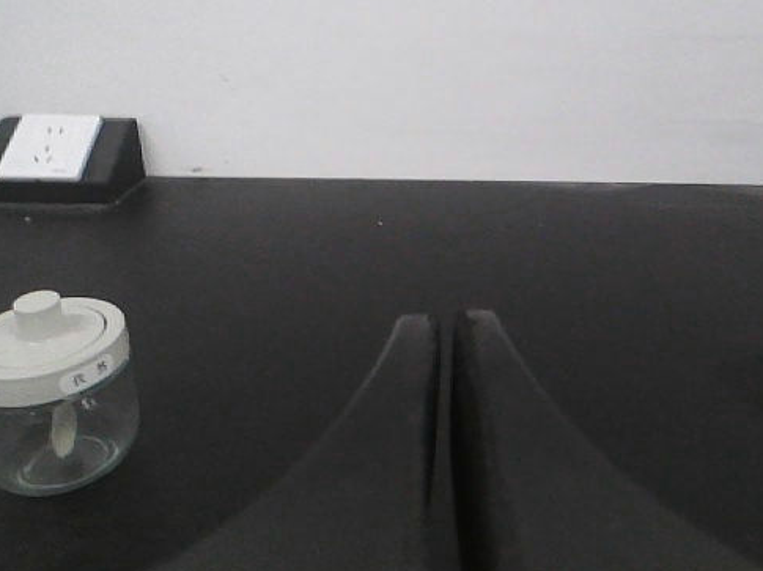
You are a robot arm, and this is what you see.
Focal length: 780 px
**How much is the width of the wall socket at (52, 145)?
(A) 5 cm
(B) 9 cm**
B

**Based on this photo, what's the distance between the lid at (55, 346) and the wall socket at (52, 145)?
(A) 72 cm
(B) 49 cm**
B

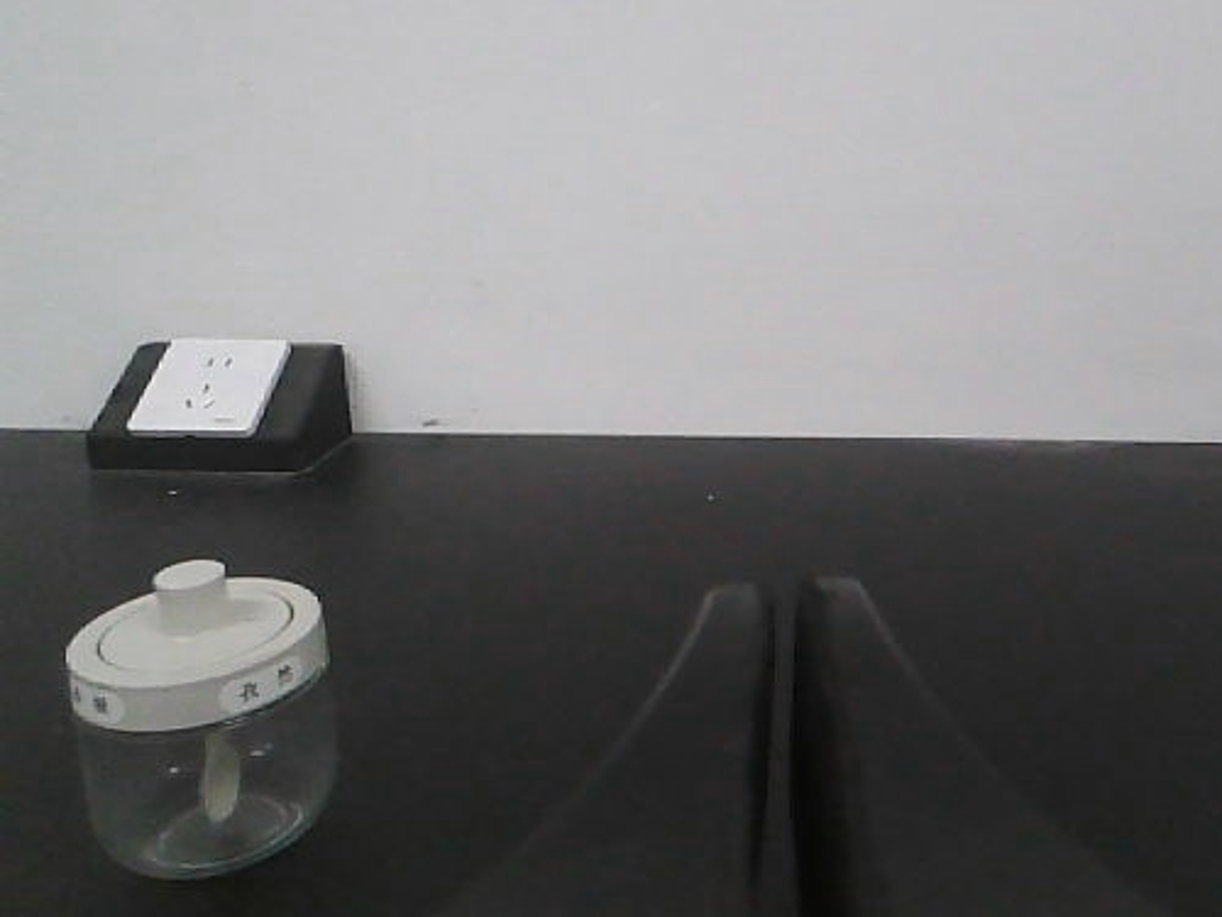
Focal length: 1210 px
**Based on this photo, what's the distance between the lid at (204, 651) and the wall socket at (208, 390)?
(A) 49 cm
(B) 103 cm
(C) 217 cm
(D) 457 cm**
A

